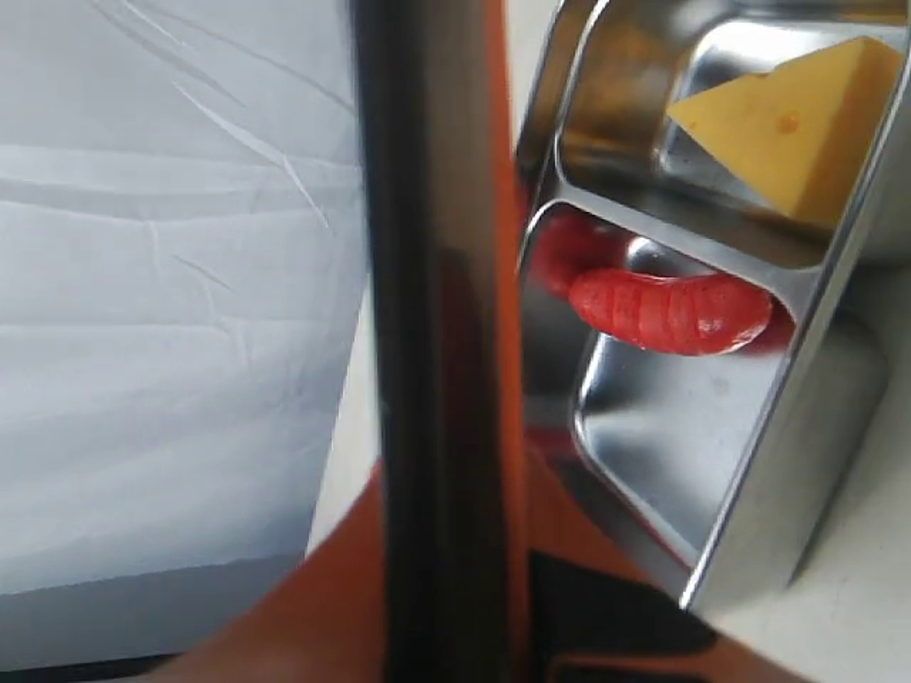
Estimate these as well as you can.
1. fingertips to the divider at x=671, y=228, forward component along the tool axis only?
A) 20.6cm
B) 7.4cm
C) 12.4cm
D) 4.4cm
C
2. fingertips to the sausage at x=671, y=309, forward component along the tool axis only?
A) 6.7cm
B) 13.2cm
B
3. sideways move needed to align with the divider at x=671, y=228?
A) right: 6.9cm
B) left: 6.9cm
A
4. How far is the sausage at x=671, y=309 displaced sideways from the gripper fingers?
A) right: 7.5cm
B) left: 7.5cm
A
